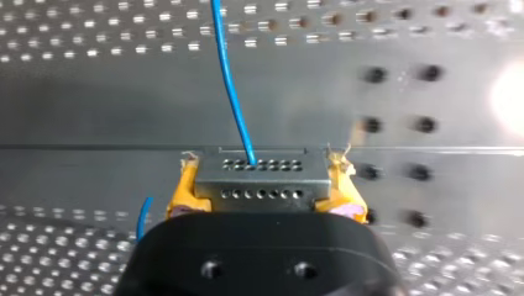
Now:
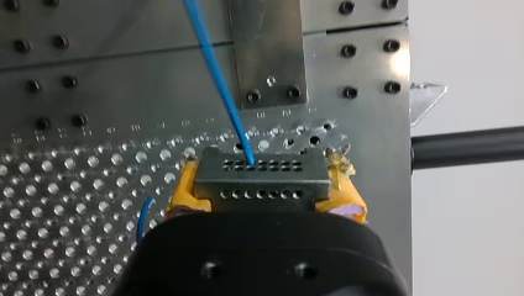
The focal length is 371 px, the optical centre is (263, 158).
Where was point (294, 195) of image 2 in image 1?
moved
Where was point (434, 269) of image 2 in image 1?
out of view
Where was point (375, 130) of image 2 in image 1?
out of view
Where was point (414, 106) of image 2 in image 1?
out of view
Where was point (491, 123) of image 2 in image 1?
out of view
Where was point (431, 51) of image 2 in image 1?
out of view
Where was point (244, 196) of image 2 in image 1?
moved
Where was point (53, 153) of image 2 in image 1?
hidden
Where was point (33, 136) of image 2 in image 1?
hidden
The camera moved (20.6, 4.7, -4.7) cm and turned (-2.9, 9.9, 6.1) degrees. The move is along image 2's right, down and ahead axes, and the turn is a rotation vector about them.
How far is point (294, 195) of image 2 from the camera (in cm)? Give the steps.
In image 1: it moved, so can't triangulate
Depth ≈ 12.0 cm
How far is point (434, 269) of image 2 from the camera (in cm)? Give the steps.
In image 1: out of view, so can't triangulate
Depth ≈ 36.3 cm
